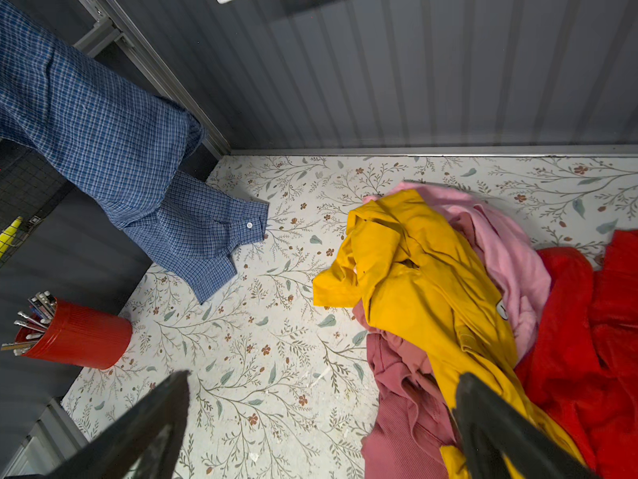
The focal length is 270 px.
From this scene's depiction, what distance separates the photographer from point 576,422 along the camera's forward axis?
24.8 cm

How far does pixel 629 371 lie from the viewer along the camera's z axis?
0.250 m

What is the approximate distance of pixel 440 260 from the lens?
0.337 m

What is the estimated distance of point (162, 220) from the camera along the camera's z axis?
0.508m

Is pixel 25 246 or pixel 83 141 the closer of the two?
pixel 83 141

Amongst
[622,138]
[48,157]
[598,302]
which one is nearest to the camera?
[598,302]

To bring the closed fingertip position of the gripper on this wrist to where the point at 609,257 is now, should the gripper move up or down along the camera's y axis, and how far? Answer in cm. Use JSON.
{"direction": "up", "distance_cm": 2.8}

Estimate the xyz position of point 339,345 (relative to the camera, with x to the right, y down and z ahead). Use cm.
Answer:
(3.2, 15.7, 43.1)

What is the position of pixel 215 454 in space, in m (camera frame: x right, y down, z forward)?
(-0.159, 0.312, 0.426)

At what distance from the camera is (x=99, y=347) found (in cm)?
57.2

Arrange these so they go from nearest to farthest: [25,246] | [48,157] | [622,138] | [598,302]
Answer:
[598,302] < [48,157] < [622,138] < [25,246]

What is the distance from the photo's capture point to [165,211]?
1.665 ft

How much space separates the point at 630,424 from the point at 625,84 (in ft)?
1.319

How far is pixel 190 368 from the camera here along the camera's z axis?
1.715 feet

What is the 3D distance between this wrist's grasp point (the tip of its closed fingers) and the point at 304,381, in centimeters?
36.7

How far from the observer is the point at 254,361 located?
1.565 ft

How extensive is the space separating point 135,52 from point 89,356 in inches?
25.96

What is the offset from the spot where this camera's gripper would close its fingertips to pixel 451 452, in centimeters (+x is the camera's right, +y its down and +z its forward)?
(13.7, 15.8, 18.5)

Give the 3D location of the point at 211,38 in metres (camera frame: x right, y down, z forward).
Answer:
(-0.229, -0.401, 0.569)

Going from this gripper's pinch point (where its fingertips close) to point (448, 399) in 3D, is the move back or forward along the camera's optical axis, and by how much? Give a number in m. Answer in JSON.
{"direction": "forward", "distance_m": 0.192}

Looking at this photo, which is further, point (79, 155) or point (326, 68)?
point (326, 68)

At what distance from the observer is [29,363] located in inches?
23.43

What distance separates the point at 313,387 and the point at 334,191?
1.189 ft

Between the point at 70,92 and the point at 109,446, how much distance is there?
18.34 inches

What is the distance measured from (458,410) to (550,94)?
0.511 metres

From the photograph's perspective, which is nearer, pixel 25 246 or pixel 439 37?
pixel 439 37

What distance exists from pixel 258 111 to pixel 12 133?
0.463 metres
